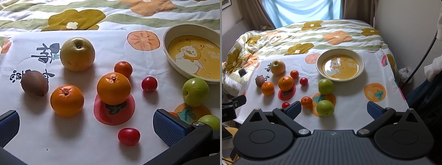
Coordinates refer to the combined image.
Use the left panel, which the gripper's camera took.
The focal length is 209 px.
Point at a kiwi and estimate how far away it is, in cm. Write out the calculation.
Position in the image: (34, 83)
Edges: (20, 81), (48, 85)
Apparent size = sqrt((48 - 20)^2 + (85 - 81)^2) = 28 px
True size: about 5.5 cm
Distance from the camera = focal length * true size / apparent size = 209 * 5.5 / 28 = 41.1 cm
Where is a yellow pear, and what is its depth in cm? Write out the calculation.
Position in the image: (77, 54)
Edges: (60, 54), (95, 54)
Apparent size = 95 - 60 = 35 px
True size: about 7.2 cm
Distance from the camera = focal length * true size / apparent size = 209 * 7.2 / 35 = 43.0 cm
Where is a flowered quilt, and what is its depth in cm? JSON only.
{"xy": [62, 5], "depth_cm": 103.1}
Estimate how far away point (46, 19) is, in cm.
95.0
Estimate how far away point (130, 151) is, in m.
0.316
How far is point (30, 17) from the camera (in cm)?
97.5
